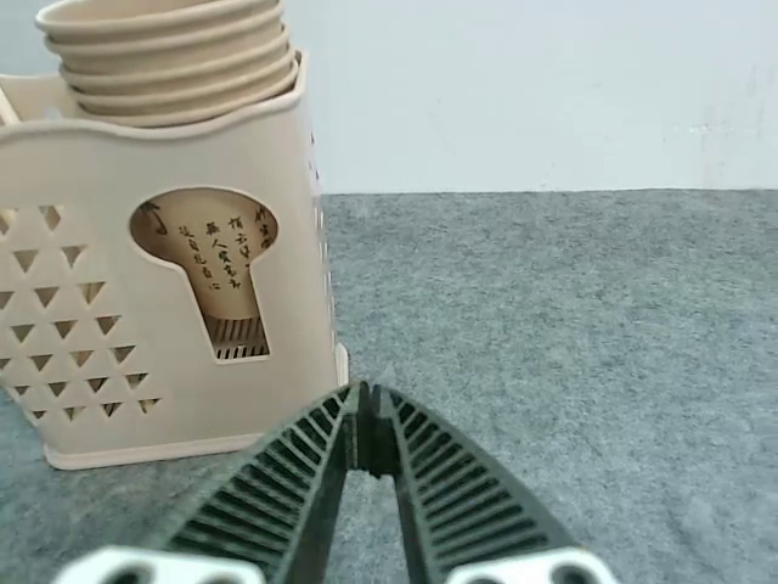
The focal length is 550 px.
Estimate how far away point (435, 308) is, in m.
0.34
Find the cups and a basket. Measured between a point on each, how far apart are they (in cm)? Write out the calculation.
Cups: pixel (170, 55), depth ≈ 15.0 cm
Basket: pixel (182, 280), depth ≈ 19.7 cm
Gap in the image plane ≈ 6.2 cm
Depth gap = 19.7 - 15.0 = 4.7 cm
Total distance = √(gap in the image plane² + depth gap²) = √(6.2² + 4.7²) = 7.8 cm
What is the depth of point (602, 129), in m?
0.43
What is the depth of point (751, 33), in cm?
38.1
